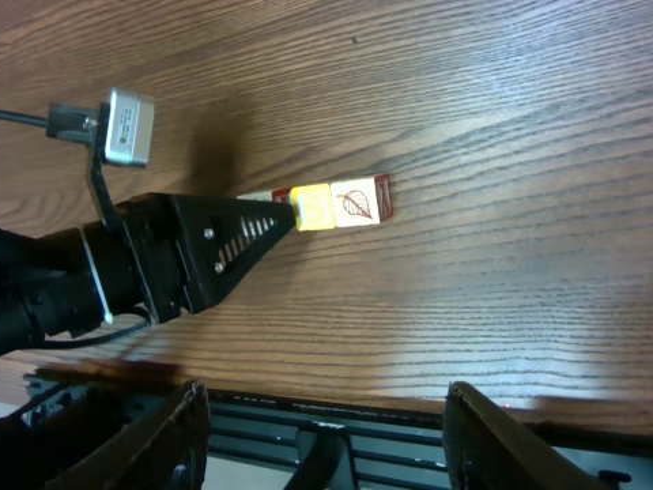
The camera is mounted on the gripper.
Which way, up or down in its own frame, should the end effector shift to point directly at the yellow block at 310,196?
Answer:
To aim directly at the yellow block at 310,196, the end effector must shift, in its own frame, down.
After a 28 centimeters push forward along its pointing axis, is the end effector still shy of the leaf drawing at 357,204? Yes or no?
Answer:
no
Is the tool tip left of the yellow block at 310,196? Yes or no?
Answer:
no
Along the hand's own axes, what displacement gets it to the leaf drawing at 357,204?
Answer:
You'd move 0.020 meters to the right, 0.024 meters down and 0.195 meters forward.
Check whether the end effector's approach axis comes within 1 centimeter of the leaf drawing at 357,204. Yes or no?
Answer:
no
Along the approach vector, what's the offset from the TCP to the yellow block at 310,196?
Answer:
0.208 meters along the approach axis.
